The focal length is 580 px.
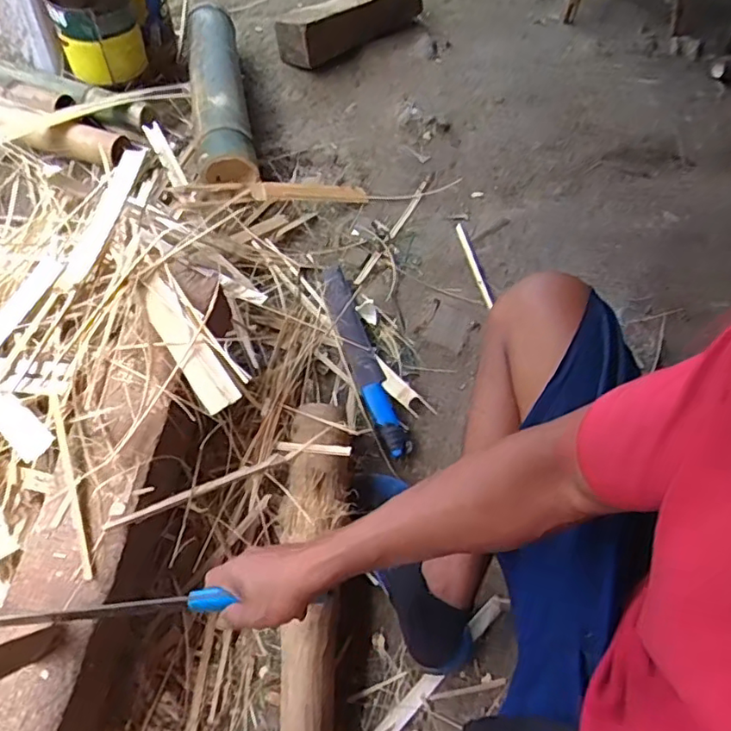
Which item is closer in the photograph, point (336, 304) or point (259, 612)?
point (259, 612)

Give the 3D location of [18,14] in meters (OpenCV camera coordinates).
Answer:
(-0.777, -0.786, 1.301)

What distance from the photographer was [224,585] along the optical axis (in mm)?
547

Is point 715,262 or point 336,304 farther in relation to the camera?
point 715,262

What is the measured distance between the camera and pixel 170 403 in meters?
0.704

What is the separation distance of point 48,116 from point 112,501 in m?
0.940

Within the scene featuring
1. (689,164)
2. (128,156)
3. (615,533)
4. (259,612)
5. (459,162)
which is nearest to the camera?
(615,533)

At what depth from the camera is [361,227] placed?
1.165 m

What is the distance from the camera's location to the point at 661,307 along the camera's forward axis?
110.3cm

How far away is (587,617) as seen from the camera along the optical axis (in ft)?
1.576

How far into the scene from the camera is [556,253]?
46.55 inches

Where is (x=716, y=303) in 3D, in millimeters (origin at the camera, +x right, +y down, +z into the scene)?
(696, -122, 1151)

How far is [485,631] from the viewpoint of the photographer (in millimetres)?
764

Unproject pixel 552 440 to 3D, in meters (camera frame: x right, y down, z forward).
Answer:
(0.142, 0.057, 0.443)

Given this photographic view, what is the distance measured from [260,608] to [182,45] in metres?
1.551

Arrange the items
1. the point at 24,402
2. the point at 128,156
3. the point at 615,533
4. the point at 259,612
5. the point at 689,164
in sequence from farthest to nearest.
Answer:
the point at 689,164 → the point at 128,156 → the point at 24,402 → the point at 259,612 → the point at 615,533

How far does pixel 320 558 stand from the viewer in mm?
506

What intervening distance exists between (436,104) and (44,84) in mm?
905

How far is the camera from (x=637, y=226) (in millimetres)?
1263

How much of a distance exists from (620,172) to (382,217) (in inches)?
24.01

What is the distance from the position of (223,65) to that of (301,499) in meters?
1.021

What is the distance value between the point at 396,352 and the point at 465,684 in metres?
0.511

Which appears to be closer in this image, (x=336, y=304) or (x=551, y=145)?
(x=336, y=304)
